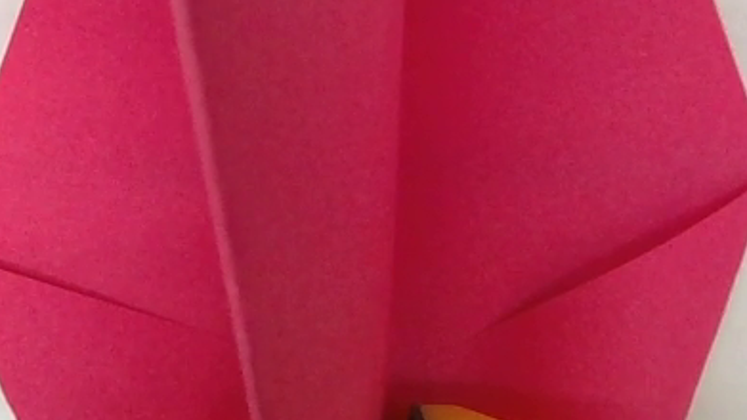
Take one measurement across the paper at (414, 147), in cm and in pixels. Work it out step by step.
Real span ~ 9.0 cm
Endpoints: (23, 16), (740, 257)
Apparent span = sqrt((740 - 23)**2 + (257 - 16)**2) = 756 px
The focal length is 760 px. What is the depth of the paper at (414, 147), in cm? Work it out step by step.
Distance from the camera = focal length * real span / apparent span = 760 * 9.0 / 756 = 9.0 cm
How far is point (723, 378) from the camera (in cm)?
9.3
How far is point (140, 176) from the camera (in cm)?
9.0
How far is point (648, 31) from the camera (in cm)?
8.6
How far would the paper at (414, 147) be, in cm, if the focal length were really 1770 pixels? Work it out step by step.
Distance from the camera = focal length * real span / apparent span = 1770 * 9.0 / 756 = 21.1 cm
